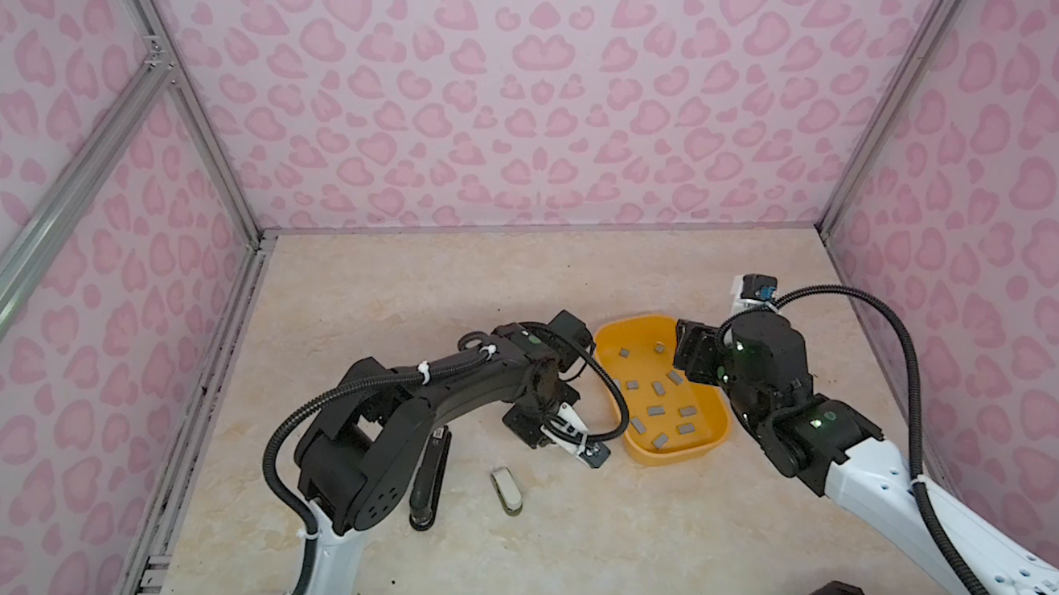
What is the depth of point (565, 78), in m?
1.022
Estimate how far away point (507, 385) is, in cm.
66.6
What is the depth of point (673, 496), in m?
0.882
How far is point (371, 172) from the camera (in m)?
1.164
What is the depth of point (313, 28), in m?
0.949
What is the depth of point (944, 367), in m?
0.962
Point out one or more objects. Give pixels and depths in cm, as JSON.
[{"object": "grey mini stapler", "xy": [506, 486], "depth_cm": 86.0}, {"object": "aluminium frame left diagonal", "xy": [158, 70], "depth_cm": 91.5}]
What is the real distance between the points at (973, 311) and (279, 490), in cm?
98.4
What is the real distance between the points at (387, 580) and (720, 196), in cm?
91.8
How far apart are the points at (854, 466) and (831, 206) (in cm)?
83.3
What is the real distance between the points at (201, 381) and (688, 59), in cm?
100.7
